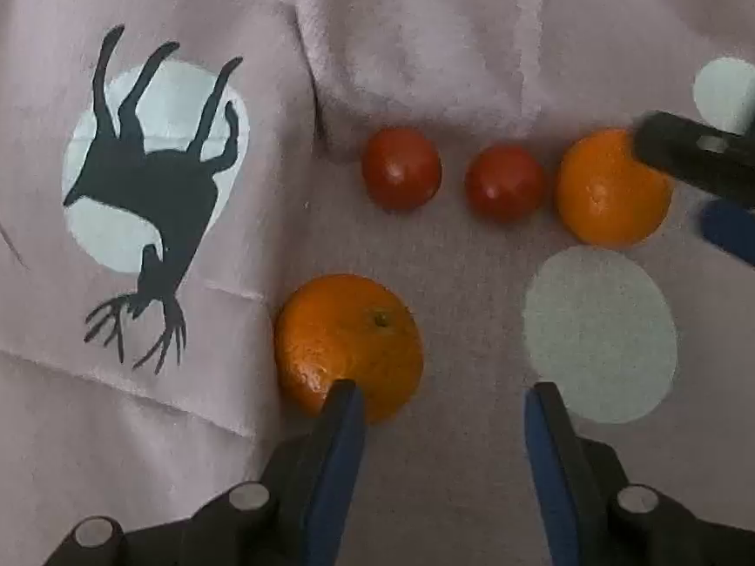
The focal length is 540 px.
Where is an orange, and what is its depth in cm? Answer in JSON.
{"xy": [611, 188], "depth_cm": 17.9}
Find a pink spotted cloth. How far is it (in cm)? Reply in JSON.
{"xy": [453, 43], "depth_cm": 17.9}
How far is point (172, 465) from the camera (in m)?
0.123
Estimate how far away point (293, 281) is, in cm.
14.1
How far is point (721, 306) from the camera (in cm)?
21.1
